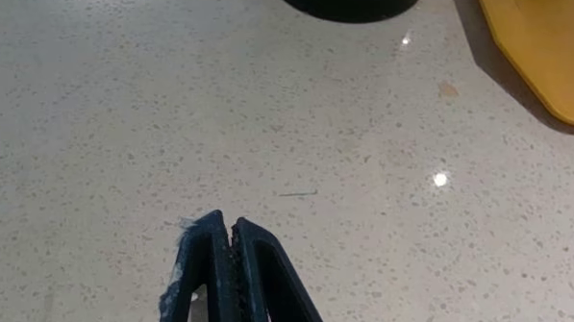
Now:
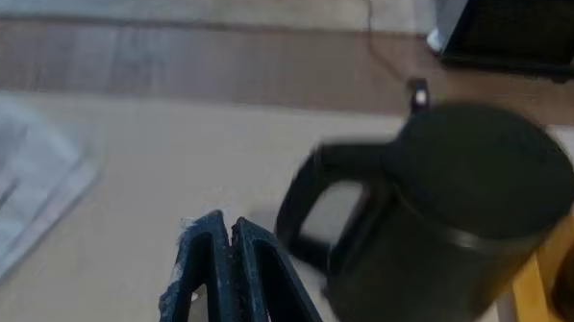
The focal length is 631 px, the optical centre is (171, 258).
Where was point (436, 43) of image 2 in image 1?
out of view
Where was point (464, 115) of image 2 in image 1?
out of view
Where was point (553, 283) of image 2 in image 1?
out of view
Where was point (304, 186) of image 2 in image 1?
out of view
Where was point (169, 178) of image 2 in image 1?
out of view
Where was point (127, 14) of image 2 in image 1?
out of view
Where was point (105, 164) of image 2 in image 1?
out of view
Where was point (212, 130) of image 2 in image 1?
out of view
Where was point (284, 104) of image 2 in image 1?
hidden
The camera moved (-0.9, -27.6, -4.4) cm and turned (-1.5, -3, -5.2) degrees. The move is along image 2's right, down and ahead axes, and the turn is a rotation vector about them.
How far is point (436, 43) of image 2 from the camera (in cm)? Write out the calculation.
In image 1: out of view, so can't triangulate
Estimated depth ≈ 183.9 cm
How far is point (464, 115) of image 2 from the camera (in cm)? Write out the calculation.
In image 1: out of view, so can't triangulate
Estimated depth ≈ 42.4 cm
